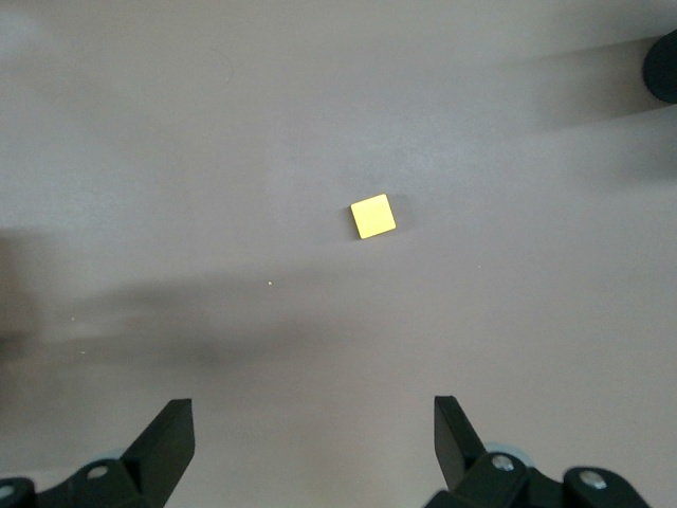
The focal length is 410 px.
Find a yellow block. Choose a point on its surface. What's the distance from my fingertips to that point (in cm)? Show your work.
Where the fingertips would meet: pixel (314, 404), depth ≈ 16.4 cm
Yellow block: pixel (373, 217), depth ≈ 55.2 cm
Ahead = object depth - fingertip depth = 55.2 - 16.4 = 38.8 cm
Right of the fingertips ≈ 5.5 cm
Down from the fingertips ≈ -11.1 cm
Distance = √(ahead² + right² + down²) = √(38.8² + 5.5² + (-11.1)²) = 40.7 cm
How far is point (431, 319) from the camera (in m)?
0.612
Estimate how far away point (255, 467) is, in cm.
65.0
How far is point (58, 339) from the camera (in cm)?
63.1
